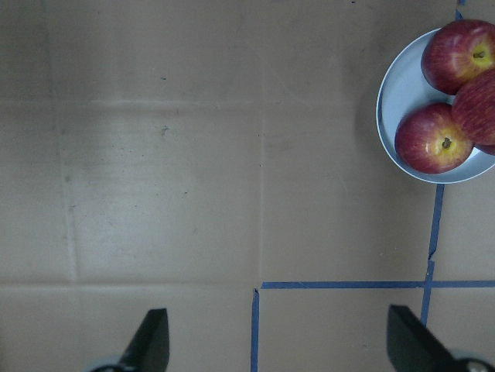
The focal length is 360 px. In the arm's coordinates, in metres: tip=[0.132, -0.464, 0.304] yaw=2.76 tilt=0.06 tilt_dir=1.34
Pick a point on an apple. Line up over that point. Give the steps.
Apple: pixel (431, 143)
Going straight down, the gripper lands at: (257, 196)
Error right in the picture ≈ 0.185 m
Error up in the picture ≈ 0.066 m
Picture right, in the arm's axes = (cos(yaw), sin(yaw)) = (cos(2.76), sin(2.76)) = (-0.928, 0.372)
Picture up, in the arm's axes = (-sin(yaw), cos(yaw)) = (-0.372, -0.928)
Move = error right × picture right + error up × picture up = 0.185 × (-0.928, 0.372) + 0.066 × (-0.372, -0.928) = (-0.196, 0.008) m
Goal = tip + move = (0.132, -0.464) + (-0.196, 0.008) = (-0.064, -0.456) m
Distance to move = √((-0.196)² + 0.008²) = 0.196 m
Lined up before moving (within 0.02 m)? 0.196 ≥ 0.02, so no
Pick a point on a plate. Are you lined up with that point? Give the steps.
Plate: pixel (404, 91)
Going straight down, the gripper lands at: (257, 196)
Error right in the picture ≈ 0.179 m
Error up in the picture ≈ 0.128 m
Picture right, in the arm's axes = (cos(yaw), sin(yaw)) = (cos(2.76), sin(2.76)) = (-0.928, 0.372)
Picture up, in the arm's axes = (-sin(yaw), cos(yaw)) = (-0.372, -0.928)
Move = error right × picture right + error up × picture up = 0.179 × (-0.928, 0.372) + 0.128 × (-0.372, -0.928) = (-0.214, -0.052) m
Goal = tip + move = (0.132, -0.464) + (-0.214, -0.052) = (-0.082, -0.516) m
Distance to move = √((-0.214)² + (-0.052)²) = 0.220 m
Lined up (within 0.02 m)? 0.220 ≥ 0.02, so no
